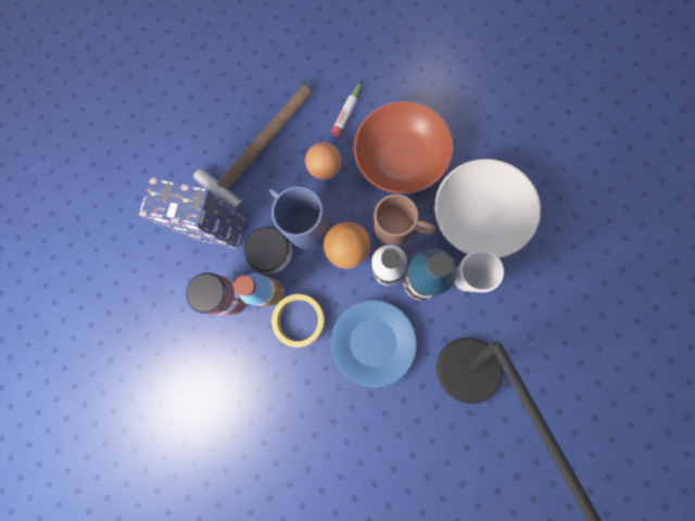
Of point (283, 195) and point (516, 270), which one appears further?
point (516, 270)

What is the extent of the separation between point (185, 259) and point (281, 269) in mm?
195

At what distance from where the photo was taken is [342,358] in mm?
675

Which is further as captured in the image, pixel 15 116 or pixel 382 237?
pixel 15 116

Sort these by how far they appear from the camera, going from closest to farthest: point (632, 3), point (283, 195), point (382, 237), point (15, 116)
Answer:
point (283, 195)
point (382, 237)
point (632, 3)
point (15, 116)

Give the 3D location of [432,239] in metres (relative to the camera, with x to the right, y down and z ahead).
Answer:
(0.159, -0.039, 0.711)

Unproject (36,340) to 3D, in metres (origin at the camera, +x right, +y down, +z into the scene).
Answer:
(-0.603, 0.155, 0.739)

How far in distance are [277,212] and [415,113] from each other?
323mm

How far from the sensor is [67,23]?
0.85 m

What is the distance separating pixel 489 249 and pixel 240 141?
52.7 centimetres

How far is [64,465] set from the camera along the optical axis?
697 mm

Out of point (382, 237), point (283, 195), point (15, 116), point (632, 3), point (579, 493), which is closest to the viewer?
point (579, 493)

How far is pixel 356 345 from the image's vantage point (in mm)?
687

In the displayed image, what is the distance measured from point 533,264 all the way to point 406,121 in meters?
0.36

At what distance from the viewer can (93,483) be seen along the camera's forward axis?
68.8cm

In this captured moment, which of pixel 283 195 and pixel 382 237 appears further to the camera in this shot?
pixel 382 237

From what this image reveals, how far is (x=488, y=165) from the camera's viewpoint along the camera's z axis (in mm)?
688

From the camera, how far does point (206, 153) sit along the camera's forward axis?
0.77 meters

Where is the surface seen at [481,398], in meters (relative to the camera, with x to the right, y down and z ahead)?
(0.226, 0.234, 0.644)

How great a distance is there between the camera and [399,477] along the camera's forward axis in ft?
2.13

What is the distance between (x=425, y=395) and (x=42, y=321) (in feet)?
2.44

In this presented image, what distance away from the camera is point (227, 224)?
0.67 meters

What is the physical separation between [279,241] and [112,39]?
0.61 m
